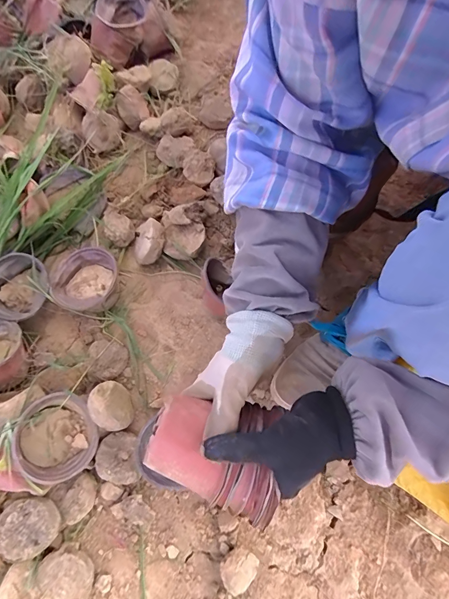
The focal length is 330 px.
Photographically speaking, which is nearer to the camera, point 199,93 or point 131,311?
point 131,311

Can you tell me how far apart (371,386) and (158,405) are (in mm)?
338

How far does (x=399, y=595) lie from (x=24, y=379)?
0.603 meters

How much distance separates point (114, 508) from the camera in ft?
1.431

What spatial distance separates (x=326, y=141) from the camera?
0.327 meters

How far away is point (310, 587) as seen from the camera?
0.418 metres

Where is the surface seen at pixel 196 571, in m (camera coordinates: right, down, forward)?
(-0.038, 0.364, 0.421)

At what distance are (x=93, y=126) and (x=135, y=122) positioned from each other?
3.49 inches

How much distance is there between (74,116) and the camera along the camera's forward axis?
0.660 meters

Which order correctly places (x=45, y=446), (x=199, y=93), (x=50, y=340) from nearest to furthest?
(x=45, y=446) < (x=50, y=340) < (x=199, y=93)

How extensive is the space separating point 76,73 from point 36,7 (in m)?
0.191

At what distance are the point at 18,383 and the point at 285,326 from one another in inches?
16.43

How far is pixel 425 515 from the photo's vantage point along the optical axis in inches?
17.90

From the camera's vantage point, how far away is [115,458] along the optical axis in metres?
0.446

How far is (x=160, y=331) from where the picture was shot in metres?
0.551

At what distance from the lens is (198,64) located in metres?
0.816

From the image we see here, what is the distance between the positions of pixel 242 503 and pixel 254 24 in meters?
0.403

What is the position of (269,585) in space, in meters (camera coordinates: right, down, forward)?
(0.059, 0.377, 0.416)

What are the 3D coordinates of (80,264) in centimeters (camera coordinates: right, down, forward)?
(-24.3, -5.7, 55.8)

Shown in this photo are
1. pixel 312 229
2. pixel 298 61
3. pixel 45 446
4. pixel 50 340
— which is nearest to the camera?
pixel 298 61

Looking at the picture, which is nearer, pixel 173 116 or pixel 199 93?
pixel 173 116

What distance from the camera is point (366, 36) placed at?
0.234 meters

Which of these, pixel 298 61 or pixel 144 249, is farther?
pixel 144 249
